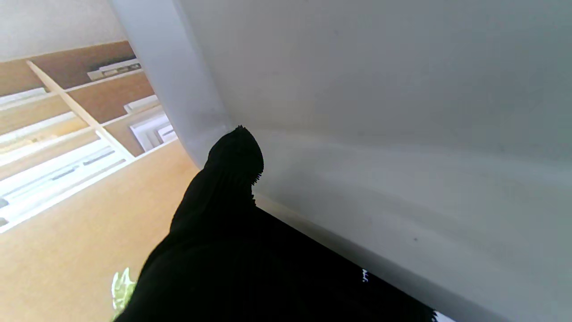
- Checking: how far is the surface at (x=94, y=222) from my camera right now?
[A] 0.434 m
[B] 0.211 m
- B
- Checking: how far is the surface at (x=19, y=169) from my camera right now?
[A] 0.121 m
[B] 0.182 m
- B
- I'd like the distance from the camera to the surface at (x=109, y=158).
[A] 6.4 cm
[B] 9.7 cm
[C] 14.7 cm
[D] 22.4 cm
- D
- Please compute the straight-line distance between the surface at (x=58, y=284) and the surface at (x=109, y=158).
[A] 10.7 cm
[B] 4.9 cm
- A
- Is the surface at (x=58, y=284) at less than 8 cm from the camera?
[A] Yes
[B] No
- B
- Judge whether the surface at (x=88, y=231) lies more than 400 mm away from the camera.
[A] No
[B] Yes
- A
